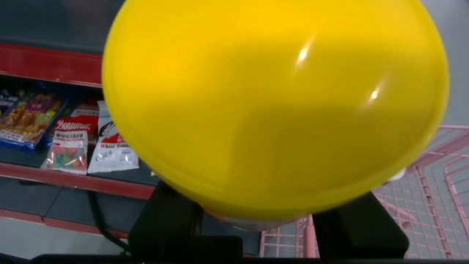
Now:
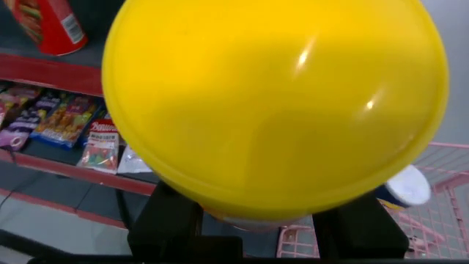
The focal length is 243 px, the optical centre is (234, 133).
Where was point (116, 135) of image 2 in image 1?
[84, 133]
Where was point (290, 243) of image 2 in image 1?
[273, 234]
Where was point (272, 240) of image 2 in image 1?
[256, 234]
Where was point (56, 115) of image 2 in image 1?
[14, 115]
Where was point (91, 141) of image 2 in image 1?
[56, 141]
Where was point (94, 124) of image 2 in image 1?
[60, 122]
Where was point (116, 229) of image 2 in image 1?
[89, 235]
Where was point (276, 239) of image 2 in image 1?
[259, 232]
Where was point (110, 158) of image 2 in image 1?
[79, 158]
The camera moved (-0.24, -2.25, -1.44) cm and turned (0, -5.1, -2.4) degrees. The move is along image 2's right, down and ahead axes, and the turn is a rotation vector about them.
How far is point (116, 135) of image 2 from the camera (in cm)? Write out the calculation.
In image 1: (84, 133)
Lens distortion: small
Without the rotation = (84, 133) rotated by (0, 5.1, 2.4) degrees = (113, 127)
Disparity in y = 127 - 135 = -8 px, too small to triangulate
Estimated depth ~ 73.2 cm
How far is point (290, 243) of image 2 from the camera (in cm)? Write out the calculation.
In image 1: (273, 234)
Lens distortion: small
Without the rotation = (273, 234) rotated by (0, 5.1, 2.4) degrees = (291, 238)
Disparity in y = 238 - 243 = -5 px, too small to triangulate
Estimated depth ~ 92.4 cm
